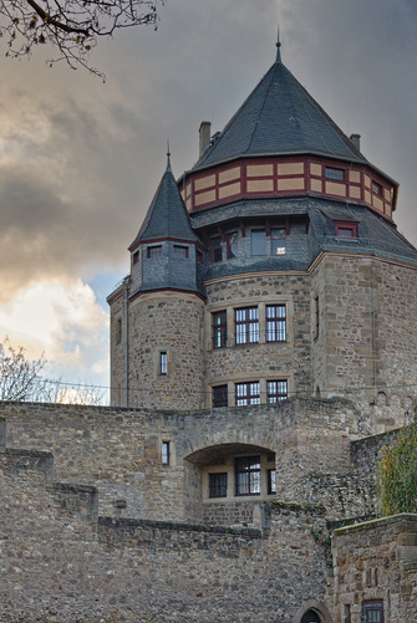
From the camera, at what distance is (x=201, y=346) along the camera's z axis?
139 ft

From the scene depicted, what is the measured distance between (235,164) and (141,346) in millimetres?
8353

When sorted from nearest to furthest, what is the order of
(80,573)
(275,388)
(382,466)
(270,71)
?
(382,466) < (80,573) < (275,388) < (270,71)

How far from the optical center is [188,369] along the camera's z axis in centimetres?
4162

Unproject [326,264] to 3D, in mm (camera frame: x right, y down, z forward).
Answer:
(4016, -1598, 39611)

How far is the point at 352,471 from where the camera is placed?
105ft

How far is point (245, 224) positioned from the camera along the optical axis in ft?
144

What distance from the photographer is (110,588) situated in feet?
83.4

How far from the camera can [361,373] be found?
127 feet

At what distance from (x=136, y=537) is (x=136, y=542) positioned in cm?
11

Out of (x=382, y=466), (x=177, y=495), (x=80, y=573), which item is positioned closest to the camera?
(x=382, y=466)

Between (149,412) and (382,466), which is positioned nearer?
(382,466)

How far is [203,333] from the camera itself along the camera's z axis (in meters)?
42.5

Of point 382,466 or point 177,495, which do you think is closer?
point 382,466

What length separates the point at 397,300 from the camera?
40232 millimetres

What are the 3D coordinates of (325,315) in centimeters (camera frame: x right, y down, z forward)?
(395, 13, 3928)

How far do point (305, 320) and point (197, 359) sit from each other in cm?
415

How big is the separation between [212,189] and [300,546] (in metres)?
20.8

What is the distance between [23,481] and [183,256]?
1926cm

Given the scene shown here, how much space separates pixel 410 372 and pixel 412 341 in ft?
4.41

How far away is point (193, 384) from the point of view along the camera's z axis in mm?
41566

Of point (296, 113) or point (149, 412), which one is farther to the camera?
point (296, 113)

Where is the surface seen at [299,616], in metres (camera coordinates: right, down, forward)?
(2.18, 7.34, 27.51)
